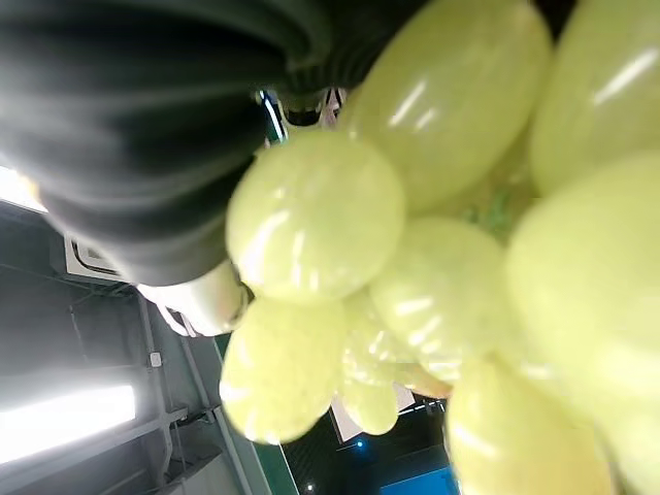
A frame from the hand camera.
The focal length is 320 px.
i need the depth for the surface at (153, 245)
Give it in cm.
around 6 cm
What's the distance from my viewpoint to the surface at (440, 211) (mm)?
around 62 mm
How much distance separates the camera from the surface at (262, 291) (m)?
around 0.07 m
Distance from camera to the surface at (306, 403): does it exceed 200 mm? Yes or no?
no
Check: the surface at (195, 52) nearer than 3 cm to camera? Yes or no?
no
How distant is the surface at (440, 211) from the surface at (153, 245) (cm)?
around 5 cm
